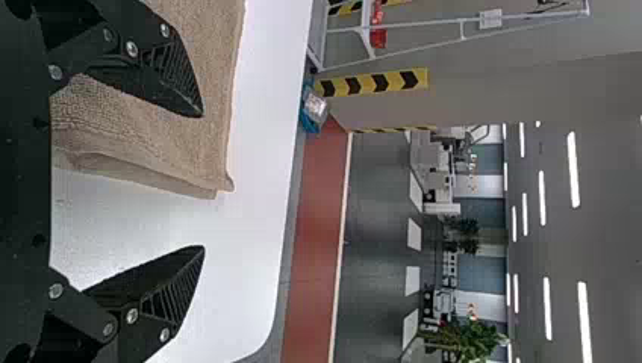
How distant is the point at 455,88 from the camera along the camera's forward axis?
2.103 metres

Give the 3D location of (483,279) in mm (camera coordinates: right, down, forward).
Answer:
(6055, 3802, 12543)

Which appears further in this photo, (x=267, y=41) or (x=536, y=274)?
(x=536, y=274)

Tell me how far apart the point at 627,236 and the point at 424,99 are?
321.2cm

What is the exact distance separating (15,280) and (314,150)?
7.719ft

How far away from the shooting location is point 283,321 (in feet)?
6.667

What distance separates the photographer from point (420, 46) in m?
2.100

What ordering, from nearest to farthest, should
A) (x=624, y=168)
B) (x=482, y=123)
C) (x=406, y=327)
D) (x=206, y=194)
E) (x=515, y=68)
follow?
(x=206, y=194) < (x=515, y=68) < (x=482, y=123) < (x=624, y=168) < (x=406, y=327)

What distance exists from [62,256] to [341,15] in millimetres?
2544

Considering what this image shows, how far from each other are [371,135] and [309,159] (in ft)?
5.688

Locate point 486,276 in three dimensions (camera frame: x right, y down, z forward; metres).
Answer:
(6.161, 3.680, 12.523)

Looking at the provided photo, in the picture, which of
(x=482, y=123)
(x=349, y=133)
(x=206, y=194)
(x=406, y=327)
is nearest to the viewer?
(x=206, y=194)

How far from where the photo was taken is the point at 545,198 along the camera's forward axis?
711.3cm

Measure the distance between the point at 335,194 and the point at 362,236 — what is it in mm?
944

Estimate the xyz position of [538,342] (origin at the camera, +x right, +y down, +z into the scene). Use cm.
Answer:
(470.4, 360.5, 721.3)

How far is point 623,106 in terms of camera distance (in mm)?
2107

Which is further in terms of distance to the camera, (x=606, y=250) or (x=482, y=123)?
(x=606, y=250)

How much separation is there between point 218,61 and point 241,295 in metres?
0.243

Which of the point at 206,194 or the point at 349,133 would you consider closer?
the point at 206,194

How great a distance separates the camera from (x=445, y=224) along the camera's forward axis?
13.180 metres

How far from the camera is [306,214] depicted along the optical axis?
233.4 centimetres

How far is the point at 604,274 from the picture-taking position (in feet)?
13.699

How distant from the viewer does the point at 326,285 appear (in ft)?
8.760
